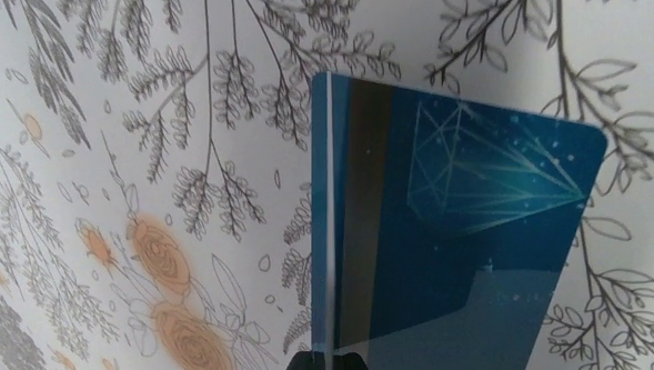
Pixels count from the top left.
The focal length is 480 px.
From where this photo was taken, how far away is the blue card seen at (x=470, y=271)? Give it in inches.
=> 3.8
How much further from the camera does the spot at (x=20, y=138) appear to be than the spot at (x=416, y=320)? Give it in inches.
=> 2.6
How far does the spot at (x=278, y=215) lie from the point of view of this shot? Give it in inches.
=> 4.8
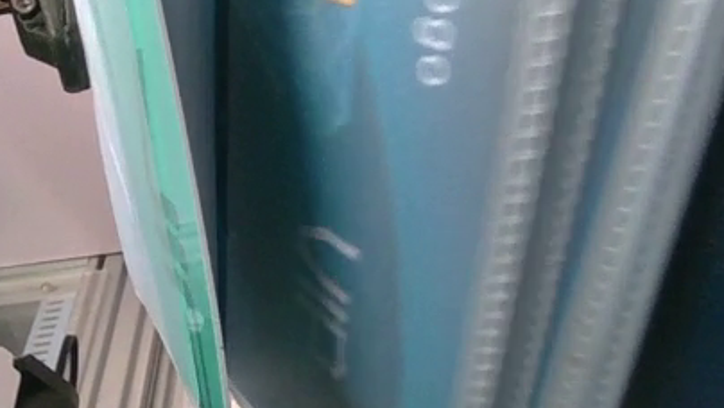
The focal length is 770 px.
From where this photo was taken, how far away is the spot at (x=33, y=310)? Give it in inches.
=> 28.9
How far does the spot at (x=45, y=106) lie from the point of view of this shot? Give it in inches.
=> 26.4
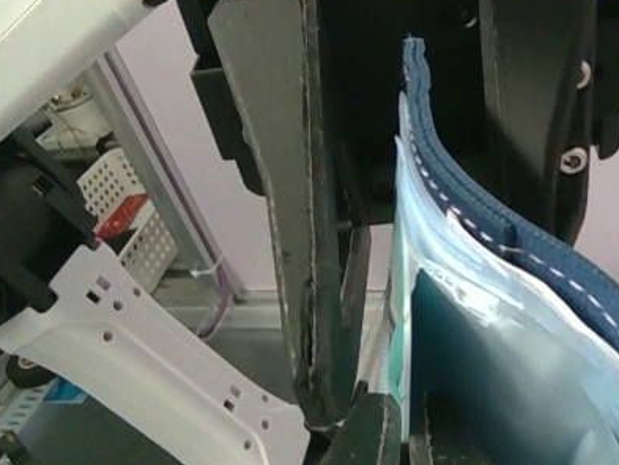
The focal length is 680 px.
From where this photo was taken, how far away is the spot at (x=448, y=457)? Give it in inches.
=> 2.8
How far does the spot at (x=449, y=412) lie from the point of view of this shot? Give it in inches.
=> 3.3
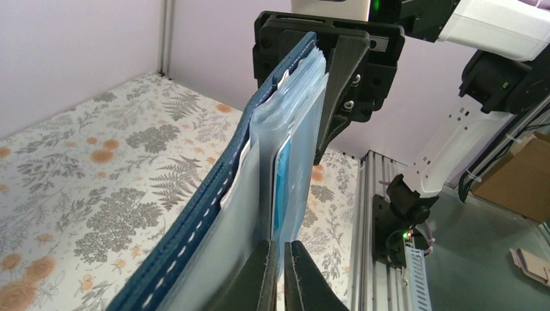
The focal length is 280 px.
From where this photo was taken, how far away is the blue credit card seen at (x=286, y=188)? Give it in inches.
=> 4.0
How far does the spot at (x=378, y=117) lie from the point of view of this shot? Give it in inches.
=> 32.8
